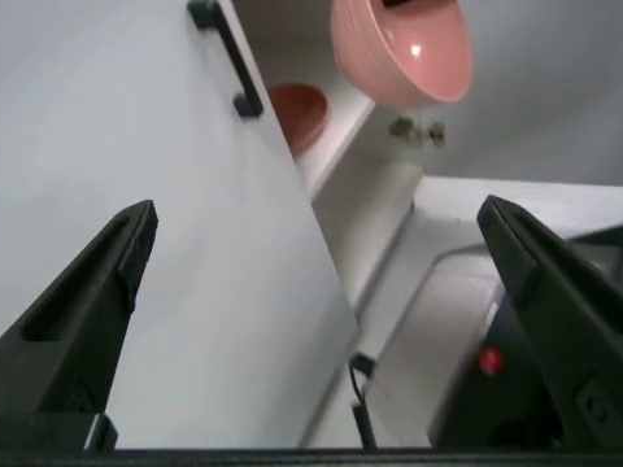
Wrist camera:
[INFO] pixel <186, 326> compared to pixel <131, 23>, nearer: Pixel <131, 23>.
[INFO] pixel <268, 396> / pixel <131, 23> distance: 0.414 m.
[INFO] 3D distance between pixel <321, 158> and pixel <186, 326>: 0.300 m.
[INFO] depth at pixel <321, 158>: 0.575 m.
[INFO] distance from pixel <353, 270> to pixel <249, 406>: 0.360 m.
